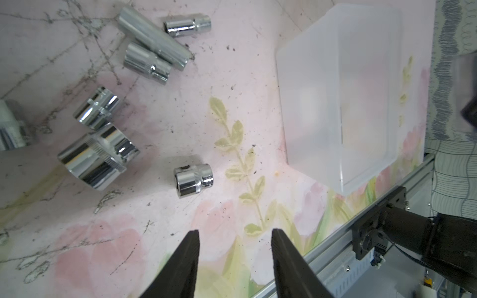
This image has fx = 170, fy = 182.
gripper advance to level with the shiny steel socket at pixel (x=194, y=177) - 0.05 meters
horizontal and vertical gripper correction for the shiny steel socket at pixel (x=194, y=177) - Left 0.03 meters, up 0.01 meters
